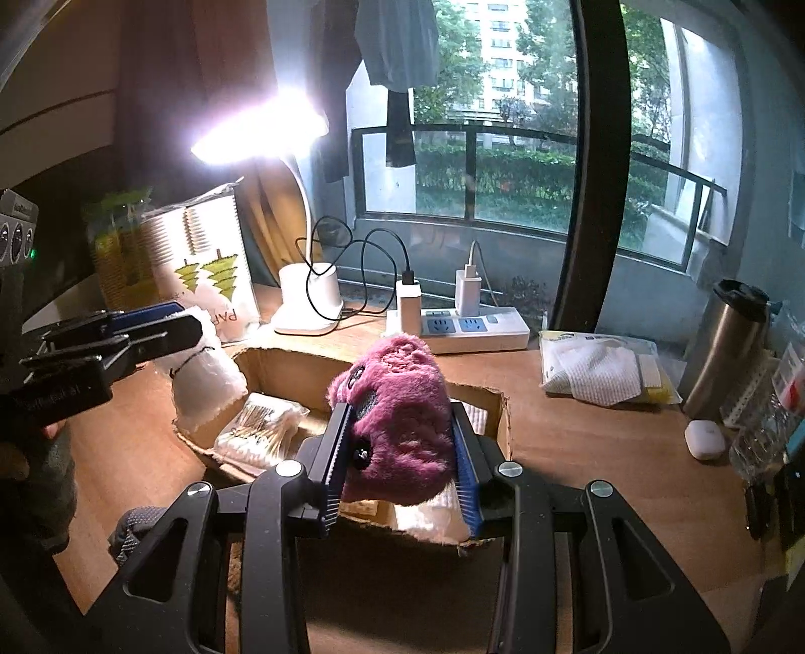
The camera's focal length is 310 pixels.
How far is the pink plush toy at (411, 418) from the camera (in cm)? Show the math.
Actual size ≈ 3.6 cm
Edges: (351, 427), (450, 413)
Apparent size = sqrt((450 - 351)^2 + (427 - 413)^2) = 100 px
Distance = focal length * actual size / apparent size = 310 * 3.6 / 100 = 11.2 cm
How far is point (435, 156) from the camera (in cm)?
45.8
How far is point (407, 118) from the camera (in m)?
0.434
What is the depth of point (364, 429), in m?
0.104
